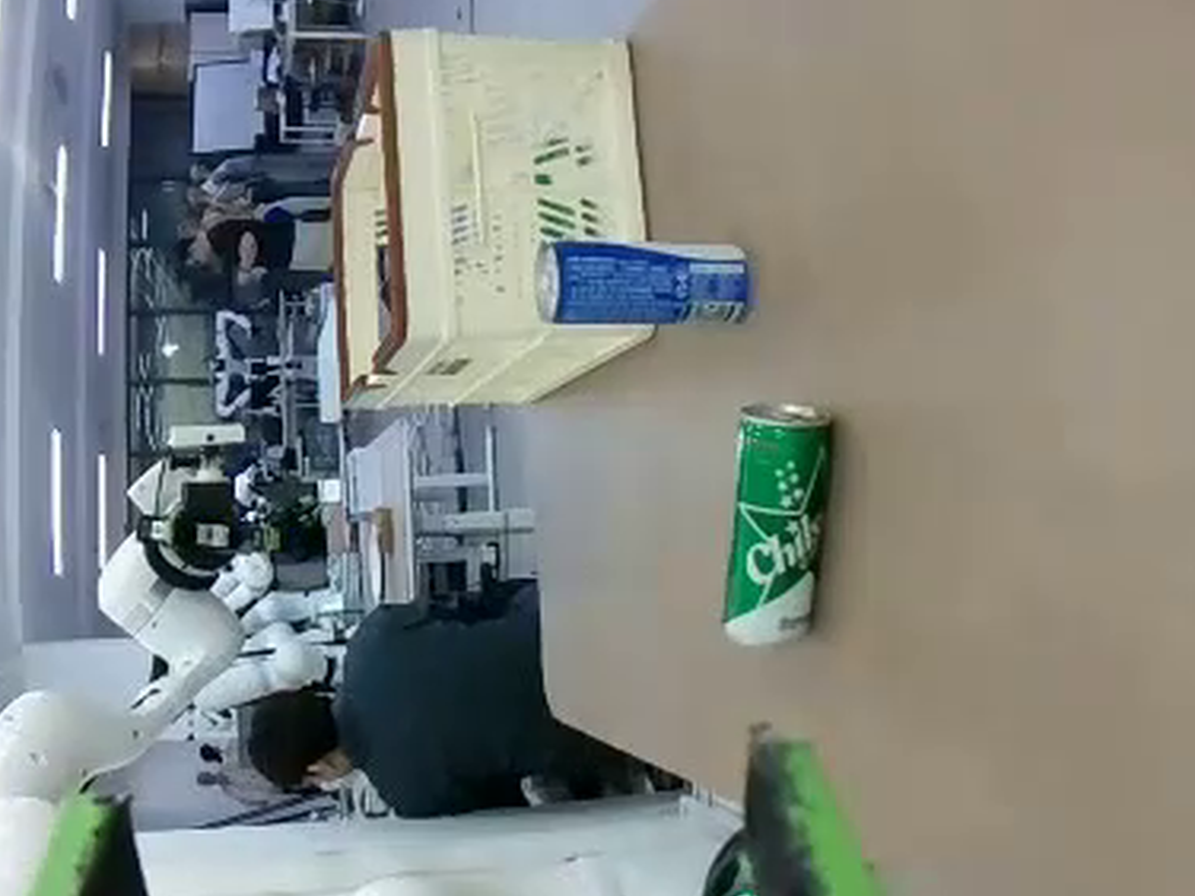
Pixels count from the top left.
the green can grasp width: 5.3 centimeters
